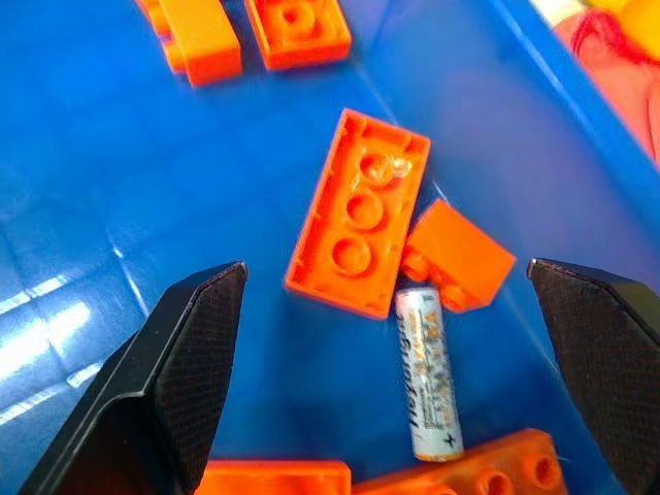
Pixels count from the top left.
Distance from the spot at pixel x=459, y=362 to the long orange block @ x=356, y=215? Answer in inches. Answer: 2.2 inches.
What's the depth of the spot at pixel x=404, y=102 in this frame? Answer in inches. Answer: 5.8 inches.
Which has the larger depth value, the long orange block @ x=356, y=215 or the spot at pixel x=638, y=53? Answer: The spot at pixel x=638, y=53.
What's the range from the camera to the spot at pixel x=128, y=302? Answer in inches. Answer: 4.6 inches.
